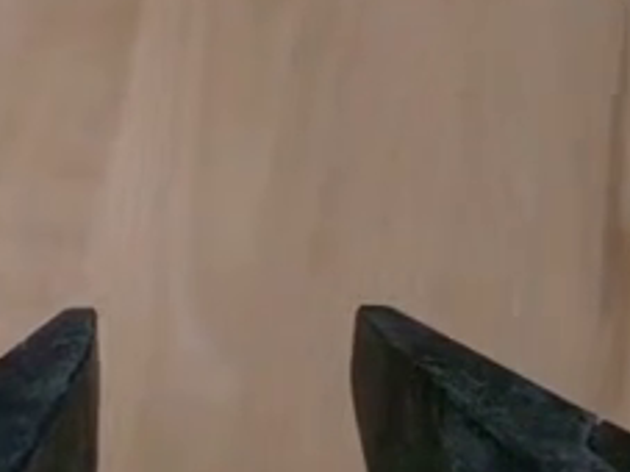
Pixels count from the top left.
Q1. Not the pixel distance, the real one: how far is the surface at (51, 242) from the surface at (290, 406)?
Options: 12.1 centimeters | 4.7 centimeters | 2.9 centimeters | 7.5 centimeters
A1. 7.5 centimeters

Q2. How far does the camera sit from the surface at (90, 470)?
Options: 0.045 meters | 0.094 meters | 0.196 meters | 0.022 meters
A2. 0.094 meters

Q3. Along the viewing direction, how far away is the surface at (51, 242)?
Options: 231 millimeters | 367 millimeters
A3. 231 millimeters

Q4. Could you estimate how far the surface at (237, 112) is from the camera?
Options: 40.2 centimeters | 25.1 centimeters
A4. 25.1 centimeters

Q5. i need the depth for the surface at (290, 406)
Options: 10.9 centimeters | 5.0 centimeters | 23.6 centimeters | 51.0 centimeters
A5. 23.6 centimeters

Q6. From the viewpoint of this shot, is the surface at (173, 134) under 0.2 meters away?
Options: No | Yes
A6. No

